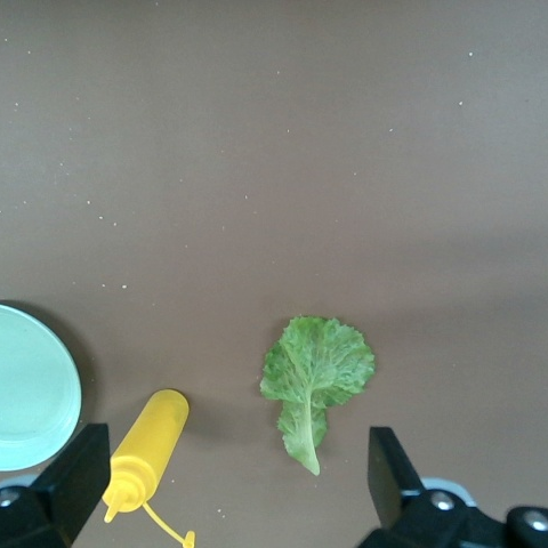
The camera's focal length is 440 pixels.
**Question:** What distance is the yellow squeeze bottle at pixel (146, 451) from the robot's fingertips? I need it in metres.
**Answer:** 0.253 metres

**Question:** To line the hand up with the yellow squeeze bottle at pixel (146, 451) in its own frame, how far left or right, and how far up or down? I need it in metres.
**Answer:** 0.096 metres left, 0.116 metres down

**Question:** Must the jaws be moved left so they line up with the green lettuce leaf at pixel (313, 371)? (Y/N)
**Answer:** N

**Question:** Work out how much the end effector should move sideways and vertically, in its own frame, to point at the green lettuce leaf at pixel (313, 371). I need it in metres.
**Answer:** 0.057 metres right, 0.078 metres down

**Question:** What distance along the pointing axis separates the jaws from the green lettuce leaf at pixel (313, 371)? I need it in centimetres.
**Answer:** 30.1 centimetres

